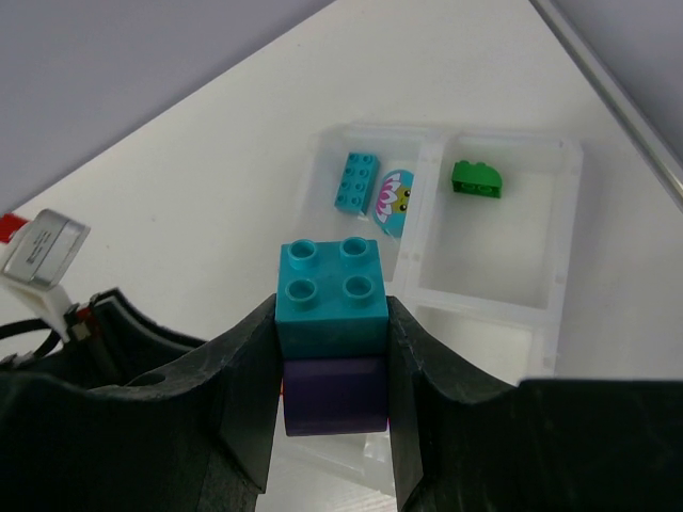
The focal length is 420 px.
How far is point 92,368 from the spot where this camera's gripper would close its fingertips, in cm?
17.5

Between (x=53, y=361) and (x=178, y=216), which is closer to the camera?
(x=53, y=361)

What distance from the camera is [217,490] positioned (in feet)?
0.24

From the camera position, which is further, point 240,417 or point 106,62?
point 106,62

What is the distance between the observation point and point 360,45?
0.50 metres

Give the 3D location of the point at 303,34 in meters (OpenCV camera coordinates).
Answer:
(-0.059, -0.279, 0.530)

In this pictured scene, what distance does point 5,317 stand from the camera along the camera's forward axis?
0.61 m

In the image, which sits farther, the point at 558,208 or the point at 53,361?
the point at 558,208

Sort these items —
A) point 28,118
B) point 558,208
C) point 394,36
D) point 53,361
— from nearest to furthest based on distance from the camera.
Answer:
1. point 53,361
2. point 558,208
3. point 394,36
4. point 28,118

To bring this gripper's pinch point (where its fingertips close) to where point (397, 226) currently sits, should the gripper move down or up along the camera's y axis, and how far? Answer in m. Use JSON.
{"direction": "up", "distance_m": 0.045}

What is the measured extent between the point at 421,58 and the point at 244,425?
0.47 meters

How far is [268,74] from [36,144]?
1.087 feet

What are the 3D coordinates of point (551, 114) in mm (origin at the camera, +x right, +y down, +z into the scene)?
(200, -138, 413)

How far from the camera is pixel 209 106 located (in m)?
0.56

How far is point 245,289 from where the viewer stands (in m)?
0.48

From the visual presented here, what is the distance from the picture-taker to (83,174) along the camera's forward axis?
611 mm

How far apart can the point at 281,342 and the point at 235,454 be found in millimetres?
44

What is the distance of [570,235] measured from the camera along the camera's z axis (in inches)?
12.72

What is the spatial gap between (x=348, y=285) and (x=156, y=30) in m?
0.50

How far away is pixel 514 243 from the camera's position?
0.40m

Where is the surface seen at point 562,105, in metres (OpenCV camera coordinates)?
(0.210, -0.147, 0.410)

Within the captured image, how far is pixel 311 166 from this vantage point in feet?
1.32

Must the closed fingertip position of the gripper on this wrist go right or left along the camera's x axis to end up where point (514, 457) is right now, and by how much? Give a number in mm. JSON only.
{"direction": "right", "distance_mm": 20}

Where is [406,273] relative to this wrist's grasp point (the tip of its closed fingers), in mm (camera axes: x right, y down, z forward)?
(52, -2, 199)

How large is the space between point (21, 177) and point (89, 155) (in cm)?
9.8

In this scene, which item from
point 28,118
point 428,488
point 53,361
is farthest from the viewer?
point 28,118

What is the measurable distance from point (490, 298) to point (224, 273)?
0.30 m
